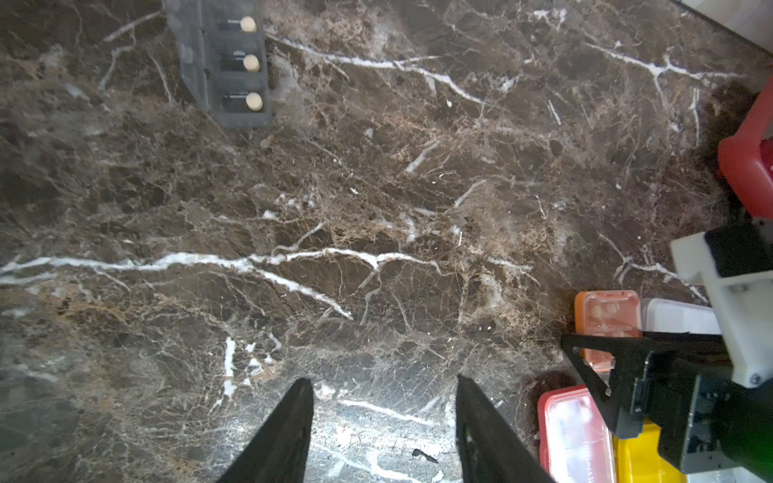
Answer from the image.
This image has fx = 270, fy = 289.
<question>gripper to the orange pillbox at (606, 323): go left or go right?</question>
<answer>That's right.</answer>
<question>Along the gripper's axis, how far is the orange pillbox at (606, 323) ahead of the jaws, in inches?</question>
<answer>Around 5.2 inches to go.</answer>
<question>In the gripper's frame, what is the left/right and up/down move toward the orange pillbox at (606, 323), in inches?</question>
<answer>It's 8.3 inches right and 3.6 inches down.</answer>
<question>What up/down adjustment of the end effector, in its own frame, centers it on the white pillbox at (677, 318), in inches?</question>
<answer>Shift 3.9 inches down.</answer>
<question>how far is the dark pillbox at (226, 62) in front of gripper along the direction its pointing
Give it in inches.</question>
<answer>About 7.3 inches along the axis.</answer>
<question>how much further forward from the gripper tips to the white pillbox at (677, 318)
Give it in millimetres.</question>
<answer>About 148 millimetres along the axis.</answer>
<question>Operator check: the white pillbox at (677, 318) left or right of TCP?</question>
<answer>Right, I think.</answer>
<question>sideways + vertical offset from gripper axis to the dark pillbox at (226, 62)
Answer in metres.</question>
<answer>It's 0.122 metres left and 0.110 metres up in the gripper's frame.</answer>
